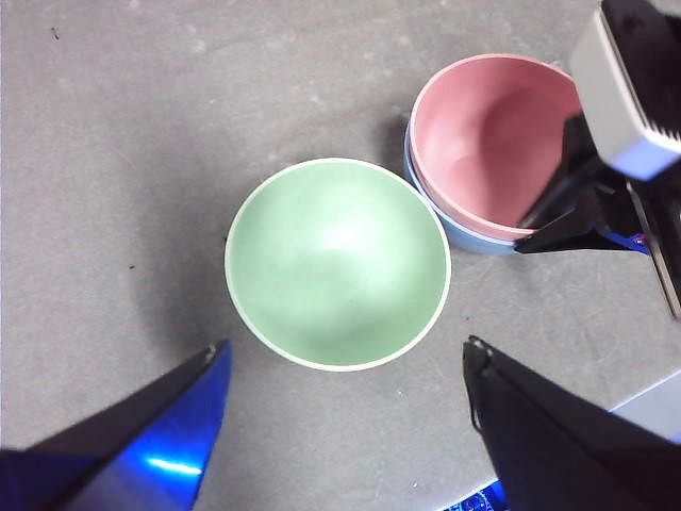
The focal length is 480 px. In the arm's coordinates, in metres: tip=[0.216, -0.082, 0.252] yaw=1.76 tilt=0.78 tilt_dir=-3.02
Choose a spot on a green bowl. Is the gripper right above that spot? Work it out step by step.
Green bowl: pixel (338, 270)
Going straight down, the gripper lands at: (327, 438)
Offset right in the image ≈ 0.007 m
Offset up in the image ≈ 0.126 m
Image right, in the arm's axes = (cos(yaw), sin(yaw)) = (cos(1.76), sin(1.76)) = (-0.188, 0.982)
Image up, in the arm's axes = (-sin(yaw), cos(yaw)) = (-0.982, -0.188)
Move = offset right × image right + offset up × image up = 0.007 × (-0.188, 0.982) + 0.126 × (-0.982, -0.188) = (-0.125, -0.017) m
New position = tip + move = (0.216, -0.082) + (-0.125, -0.017) = (0.091, -0.099) m
Distance to move = √((-0.125)² + (-0.017)²) = 0.126 m
Lined up (within 0.02 m)? 0.126 ≥ 0.02, so no
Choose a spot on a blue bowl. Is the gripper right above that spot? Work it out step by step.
Blue bowl: pixel (469, 240)
Going straight down, the gripper lands at: (327, 438)
Offset right in the image ≈ 0.100 m
Offset up in the image ≈ 0.132 m
Image right, in the arm's axes = (cos(yaw), sin(yaw)) = (cos(1.76), sin(1.76)) = (-0.188, 0.982)
Image up, in the arm's axes = (-sin(yaw), cos(yaw)) = (-0.982, -0.188)
Move = offset right × image right + offset up × image up = 0.100 × (-0.188, 0.982) + 0.132 × (-0.982, -0.188) = (-0.148, 0.073) m
New position = tip + move = (0.216, -0.082) + (-0.148, 0.073) = (0.068, -0.009) m
Distance to move = √((-0.148)² + 0.073²) = 0.165 m
Lined up (within 0.02 m)? 0.165 ≥ 0.02, so no
